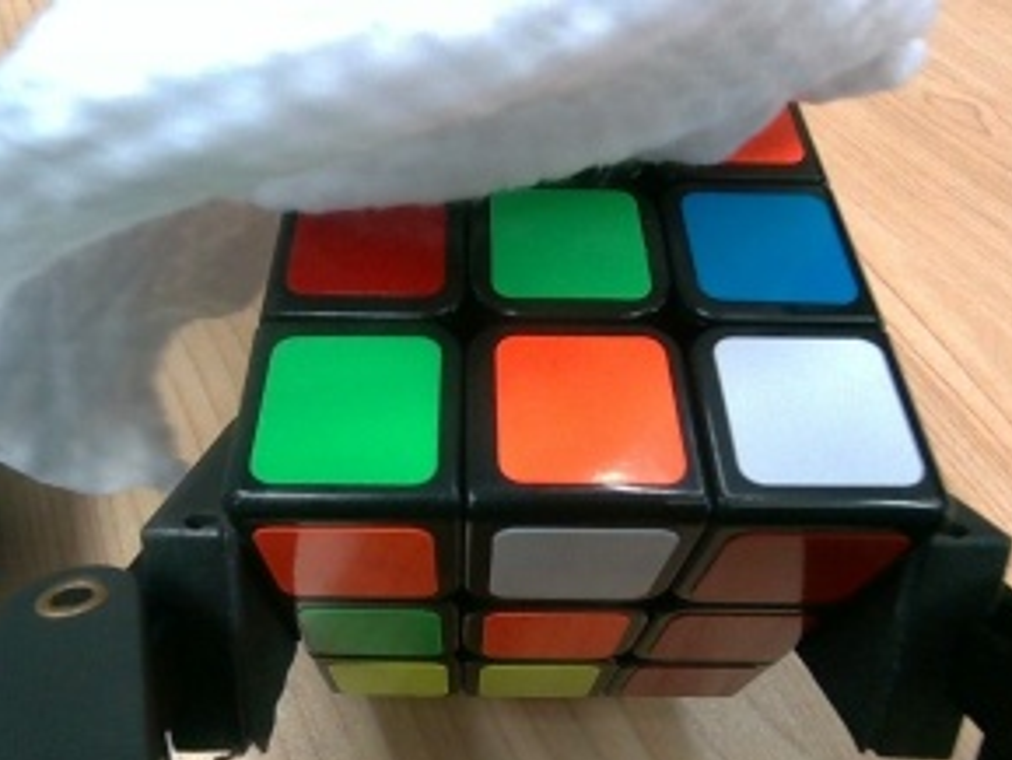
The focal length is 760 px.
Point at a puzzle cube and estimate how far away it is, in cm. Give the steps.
Pixel: (583, 422)
Endpoints: (232, 517), (899, 372)
Size in pixels = √((899 - 232)² + (517 - 372)²) = 683 px
Real size ≈ 6.0 cm
Distance = focal length × real size / size in pixels = 760 × 6.0 / 683 = 6.7 cm
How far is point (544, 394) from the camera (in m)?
0.07
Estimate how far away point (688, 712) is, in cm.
12.0
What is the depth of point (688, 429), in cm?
6.5
